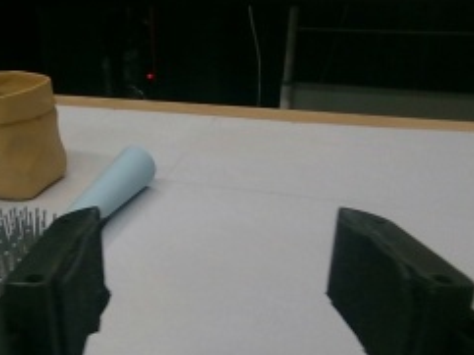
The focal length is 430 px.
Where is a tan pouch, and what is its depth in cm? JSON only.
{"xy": [6, 153], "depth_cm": 28.8}
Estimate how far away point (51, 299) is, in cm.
7.1
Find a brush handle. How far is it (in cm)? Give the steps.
Position in the image: (128, 173)
Edge pixels: (99, 174), (126, 200)
Size in the image = √((126 − 99)² + (200 − 174)²) = 37 px
Physical size ≈ 2.5 cm
Depth = focal length × physical size ÷ size in the image = 430 × 2.5 ÷ 37 = 29.1 cm
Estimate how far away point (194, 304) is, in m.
0.212
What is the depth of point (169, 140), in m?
0.398
